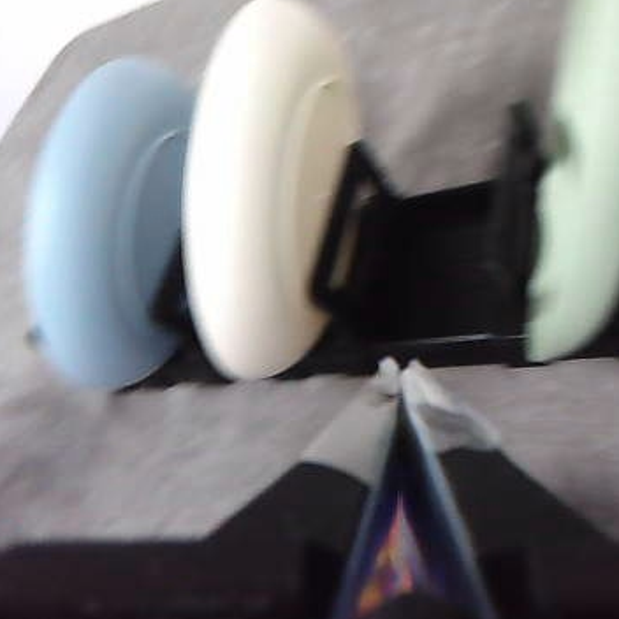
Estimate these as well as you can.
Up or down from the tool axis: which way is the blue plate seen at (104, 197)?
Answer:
Down.
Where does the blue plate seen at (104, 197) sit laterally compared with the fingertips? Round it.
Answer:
Left by 15 cm.
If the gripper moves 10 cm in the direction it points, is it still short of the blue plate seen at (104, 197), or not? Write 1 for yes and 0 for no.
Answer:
1
